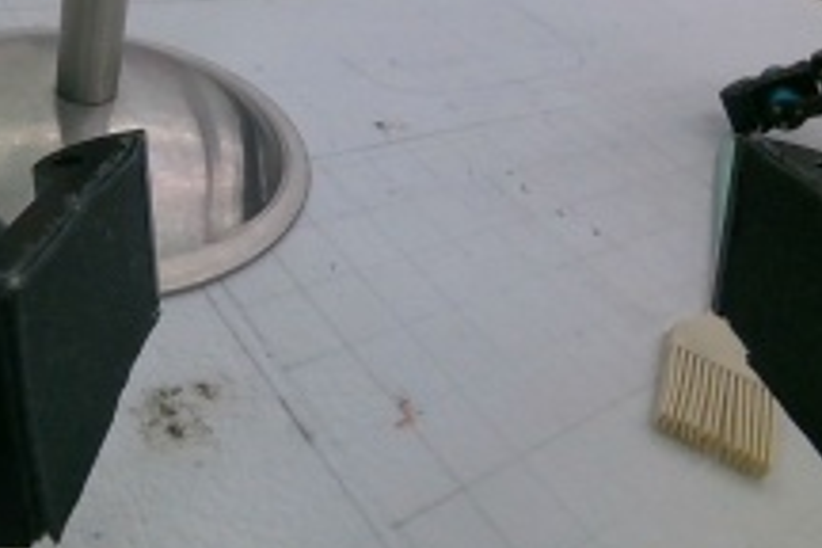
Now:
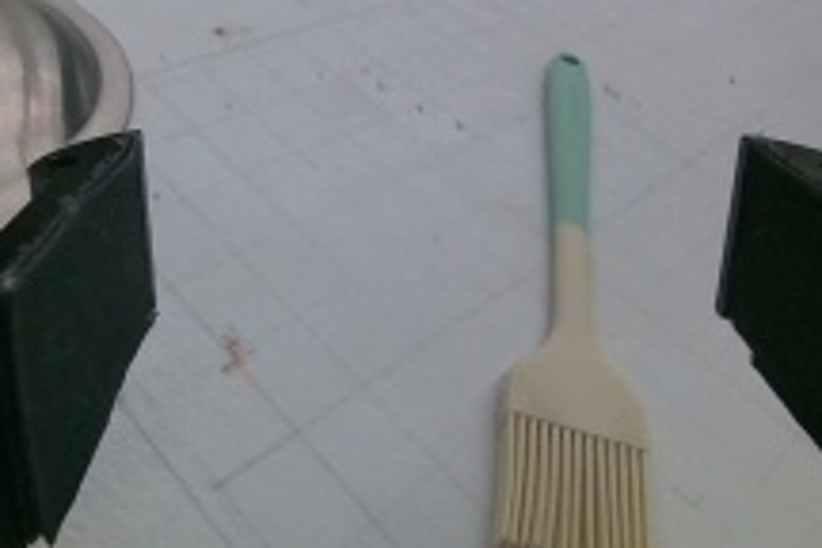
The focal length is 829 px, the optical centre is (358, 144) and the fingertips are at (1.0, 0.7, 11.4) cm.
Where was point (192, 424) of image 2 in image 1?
[372, 468]
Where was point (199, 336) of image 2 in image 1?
[375, 393]
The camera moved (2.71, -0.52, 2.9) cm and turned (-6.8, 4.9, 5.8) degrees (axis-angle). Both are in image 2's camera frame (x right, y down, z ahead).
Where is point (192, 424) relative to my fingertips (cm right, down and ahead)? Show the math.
Same point in image 1: (372, 468)
Lens distortion: small
Without the rotation = (372, 468) rotated by (6.8, -4.9, -5.8) degrees = (329, 360)
Disparity in x = 329 - 192 = 137 px
Pixels from centre = 329 - 358 = -29 px
Depth = (focal length · move right - pixels from centre · move ahead) / disparity = (829 · 2.71 - (-29) · 2.9) / 137 = (2246.59 - (-84.1)) / 137 = 2330.69 / 137 = 17.0 cm
Right of the camera = (x - centre x) · depth / focal length = (192 - 358) · 17.0 / 829 = -3.4 cm
Down from the camera = (y - centre y) · depth / focal length = (424 - 144) · 17.0 / 829 = 5.7 cm
Offset = (right, down, depth) - fingertips = (-3.4, 5.7, 17.0) - (1.0, 0.7, 11.4) = (-4.4, 5.0, 5.6) cm
Between the fingers? no
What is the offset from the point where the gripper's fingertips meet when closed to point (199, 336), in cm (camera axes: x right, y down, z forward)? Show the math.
Same point in image 1: (375, 393)
Lens distortion: small
Without the rotation = (375, 393) rotated by (6.8, -4.9, -5.8) degrees = (324, 290)
Disparity in x = 324 - 199 = 125 px
Pixels from centre = 324 - 358 = -34 px
Depth = (focal length · move right - pixels from centre · move ahead) / disparity = (829 · 2.71 - (-34) · 2.9) / 125 = (2246.59 - (-98.6)) / 125 = 2345.19 / 125 = 18.8 cm
Right of the camera = (x - centre x) · depth / focal length = (199 - 358) · 18.8 / 829 = -3.6 cm
Down from the camera = (y - centre y) · depth / focal length = (336 - 144) · 18.8 / 829 = 4.4 cm
Offset = (right, down, depth) - fingertips = (-3.6, 4.4, 18.8) - (1.0, 0.7, 11.4) = (-4.6, 3.7, 7.4) cm
Between the fingers? no
